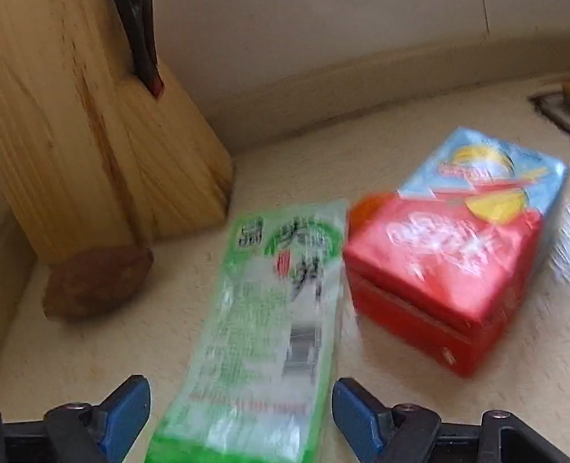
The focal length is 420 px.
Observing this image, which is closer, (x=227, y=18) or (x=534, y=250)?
(x=534, y=250)

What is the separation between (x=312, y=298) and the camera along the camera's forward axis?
0.197m

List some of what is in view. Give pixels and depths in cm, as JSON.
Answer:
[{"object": "wooden knife block", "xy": [79, 121], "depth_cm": 21.6}, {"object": "green plastic packet", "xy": [265, 347], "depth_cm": 18.9}]

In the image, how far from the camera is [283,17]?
0.291 metres

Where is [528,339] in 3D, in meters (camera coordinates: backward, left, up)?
(-0.155, -0.106, -0.042)

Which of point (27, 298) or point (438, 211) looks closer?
point (438, 211)

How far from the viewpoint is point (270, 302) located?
0.205 m

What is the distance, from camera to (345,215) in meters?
0.218

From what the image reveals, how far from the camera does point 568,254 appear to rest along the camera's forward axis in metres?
0.180

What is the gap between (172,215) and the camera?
0.860 ft

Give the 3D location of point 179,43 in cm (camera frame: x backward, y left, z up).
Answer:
(-29.2, 7.6, 14.5)

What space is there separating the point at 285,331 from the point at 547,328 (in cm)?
12.2

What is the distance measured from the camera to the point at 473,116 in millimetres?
291

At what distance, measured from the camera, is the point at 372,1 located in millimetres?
289

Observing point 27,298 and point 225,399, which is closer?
point 225,399

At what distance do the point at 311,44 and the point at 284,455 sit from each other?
11.09 inches

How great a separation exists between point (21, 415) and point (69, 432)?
16.9 cm

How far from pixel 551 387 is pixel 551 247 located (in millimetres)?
79
